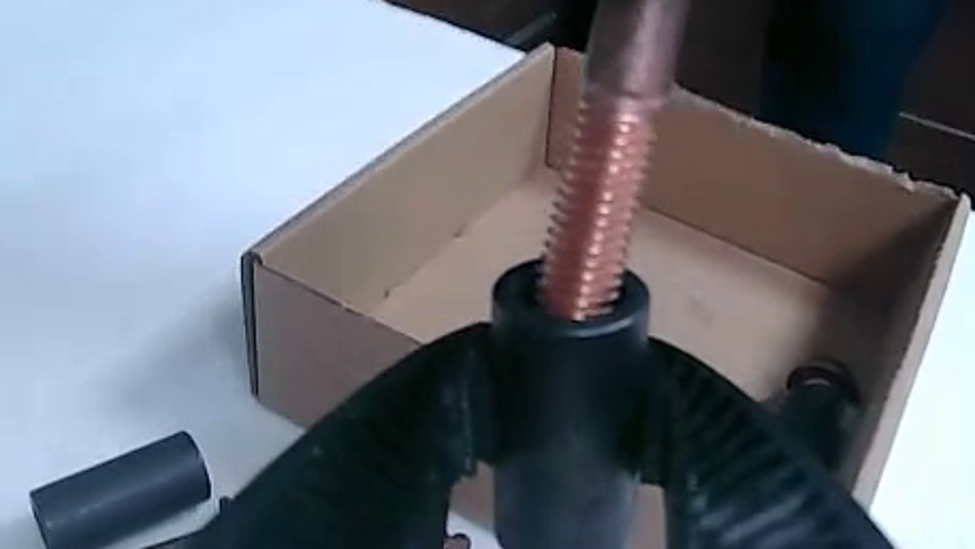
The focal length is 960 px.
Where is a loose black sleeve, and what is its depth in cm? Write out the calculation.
Position in the image: (122, 492)
Edge pixels: (107, 460), (136, 533)
Apparent size = sqrt((136 - 107)**2 + (533 - 460)**2) = 79 px
True size ~ 1.8 cm
Depth = focal length * true size / apparent size = 960 * 1.8 / 79 = 21.9 cm
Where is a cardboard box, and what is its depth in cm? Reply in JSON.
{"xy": [325, 257], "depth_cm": 27.9}
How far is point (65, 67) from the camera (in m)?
0.390
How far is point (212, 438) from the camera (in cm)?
25.8
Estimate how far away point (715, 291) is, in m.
0.341
